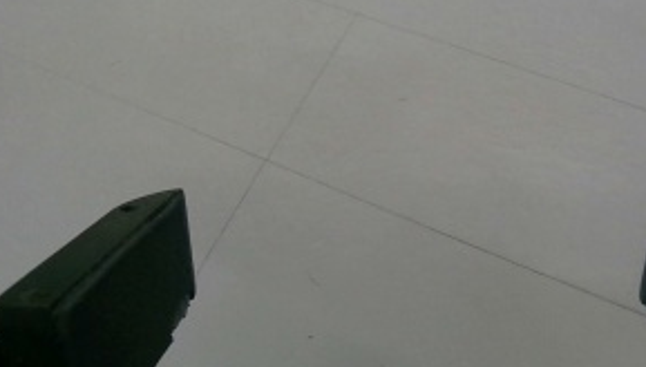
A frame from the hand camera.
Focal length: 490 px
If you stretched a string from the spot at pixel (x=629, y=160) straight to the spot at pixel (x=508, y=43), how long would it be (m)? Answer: 0.079 meters
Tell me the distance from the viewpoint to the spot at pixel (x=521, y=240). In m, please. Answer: 0.189 meters
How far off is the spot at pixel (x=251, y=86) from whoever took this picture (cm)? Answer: 23.4 centimeters
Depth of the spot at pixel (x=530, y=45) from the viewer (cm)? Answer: 23.0 centimeters
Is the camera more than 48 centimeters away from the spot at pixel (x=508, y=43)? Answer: no
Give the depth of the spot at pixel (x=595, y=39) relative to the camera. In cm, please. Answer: 22.8 centimeters
